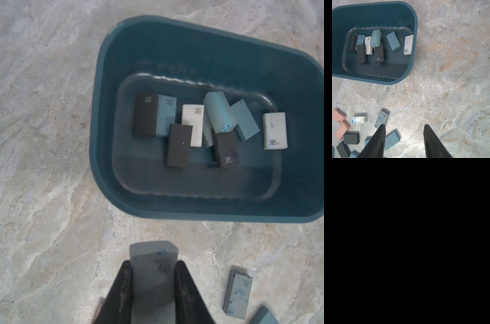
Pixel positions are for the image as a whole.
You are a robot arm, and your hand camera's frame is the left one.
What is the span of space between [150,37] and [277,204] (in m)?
0.220

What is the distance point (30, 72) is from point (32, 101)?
3.0cm

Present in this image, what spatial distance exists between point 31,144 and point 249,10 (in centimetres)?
33.4

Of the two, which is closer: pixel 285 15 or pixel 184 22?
pixel 184 22

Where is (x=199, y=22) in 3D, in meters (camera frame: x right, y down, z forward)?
(0.050, -0.176, 0.249)

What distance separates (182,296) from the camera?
69mm

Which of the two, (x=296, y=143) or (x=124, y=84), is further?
(x=296, y=143)

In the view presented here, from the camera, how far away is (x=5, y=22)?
0.627ft

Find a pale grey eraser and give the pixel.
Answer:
[153, 257]

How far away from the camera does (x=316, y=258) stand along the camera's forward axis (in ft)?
0.838

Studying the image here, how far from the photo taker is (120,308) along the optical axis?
6.3cm

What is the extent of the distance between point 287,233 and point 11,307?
0.326 m

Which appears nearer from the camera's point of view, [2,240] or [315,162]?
[2,240]

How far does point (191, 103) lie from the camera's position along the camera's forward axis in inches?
9.02

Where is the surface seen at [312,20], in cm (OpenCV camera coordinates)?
(23.5, -20.8, 29.8)

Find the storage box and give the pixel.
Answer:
(212,215)

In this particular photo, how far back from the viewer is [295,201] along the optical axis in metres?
0.209

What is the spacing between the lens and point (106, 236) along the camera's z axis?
194 mm

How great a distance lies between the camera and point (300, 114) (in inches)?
9.07
